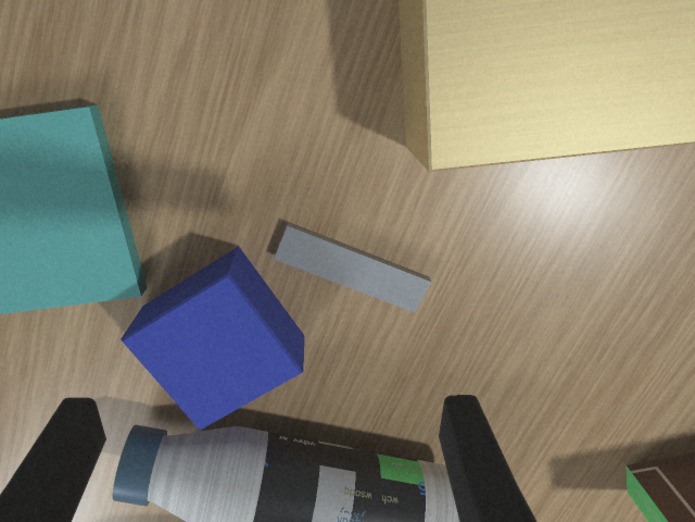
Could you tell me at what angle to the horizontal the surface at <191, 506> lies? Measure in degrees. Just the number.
19
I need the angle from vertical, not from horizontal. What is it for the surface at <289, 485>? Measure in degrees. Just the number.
42
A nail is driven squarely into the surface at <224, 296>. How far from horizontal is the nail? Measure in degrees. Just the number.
90
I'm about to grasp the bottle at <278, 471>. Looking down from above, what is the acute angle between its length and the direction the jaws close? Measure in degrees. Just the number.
14
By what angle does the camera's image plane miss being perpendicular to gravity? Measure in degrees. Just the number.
21
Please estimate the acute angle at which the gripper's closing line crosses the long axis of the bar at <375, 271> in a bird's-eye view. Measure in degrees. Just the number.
23
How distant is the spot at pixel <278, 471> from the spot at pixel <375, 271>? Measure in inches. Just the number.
3
